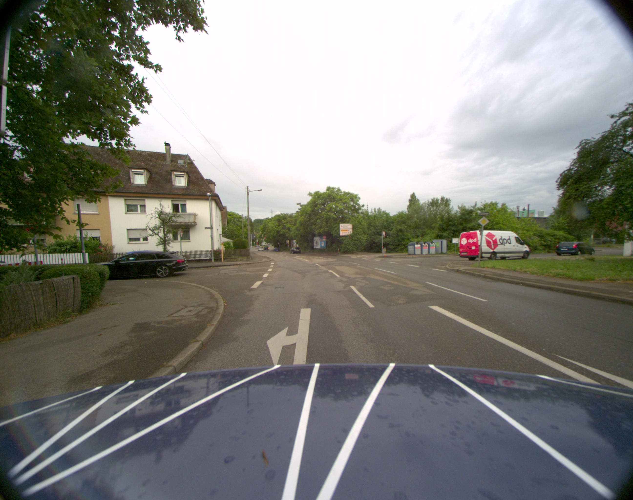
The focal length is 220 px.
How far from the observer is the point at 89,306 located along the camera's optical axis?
17.3 ft

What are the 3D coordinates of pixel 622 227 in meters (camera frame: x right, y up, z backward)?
(12.95, 1.04, -9.45)

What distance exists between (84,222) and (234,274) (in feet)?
58.0

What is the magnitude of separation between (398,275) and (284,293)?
7003 mm

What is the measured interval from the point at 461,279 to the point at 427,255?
17613 millimetres

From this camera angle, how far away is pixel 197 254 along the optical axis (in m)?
23.3

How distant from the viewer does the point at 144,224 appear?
2174 cm

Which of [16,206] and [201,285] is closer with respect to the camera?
[16,206]

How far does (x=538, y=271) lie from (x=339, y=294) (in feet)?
33.4

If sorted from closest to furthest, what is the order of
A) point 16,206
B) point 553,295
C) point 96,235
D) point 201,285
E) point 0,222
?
point 16,206 → point 0,222 → point 553,295 → point 201,285 → point 96,235

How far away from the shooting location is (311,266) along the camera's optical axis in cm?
1778

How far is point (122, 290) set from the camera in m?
8.62

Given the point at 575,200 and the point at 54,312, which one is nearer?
the point at 54,312

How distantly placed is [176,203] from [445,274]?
970 inches

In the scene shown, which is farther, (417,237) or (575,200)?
(417,237)

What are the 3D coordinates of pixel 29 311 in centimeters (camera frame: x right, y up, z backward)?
(-517, -105, -398)

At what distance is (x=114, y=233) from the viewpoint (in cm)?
2098

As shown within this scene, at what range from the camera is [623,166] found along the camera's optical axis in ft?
30.0

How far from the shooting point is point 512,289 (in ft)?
27.3

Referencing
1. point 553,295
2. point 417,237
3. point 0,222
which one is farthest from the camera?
point 417,237

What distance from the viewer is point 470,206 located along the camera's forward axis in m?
33.0

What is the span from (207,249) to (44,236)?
61.8 feet

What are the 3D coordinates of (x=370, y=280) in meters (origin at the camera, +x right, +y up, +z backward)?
(2.51, -1.34, -10.55)
